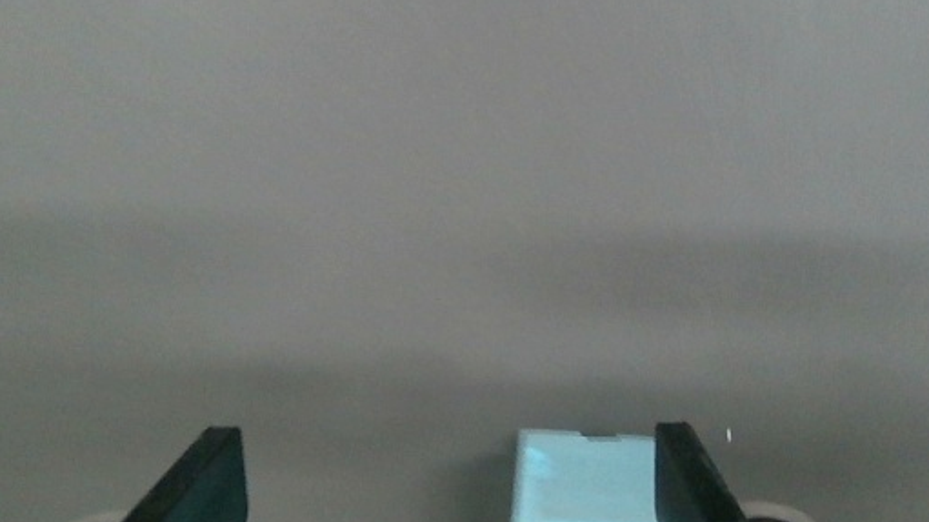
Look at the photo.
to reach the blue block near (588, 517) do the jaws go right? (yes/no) yes
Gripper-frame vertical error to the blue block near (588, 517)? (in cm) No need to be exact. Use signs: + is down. 5
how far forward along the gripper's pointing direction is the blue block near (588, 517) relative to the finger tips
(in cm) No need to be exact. 8
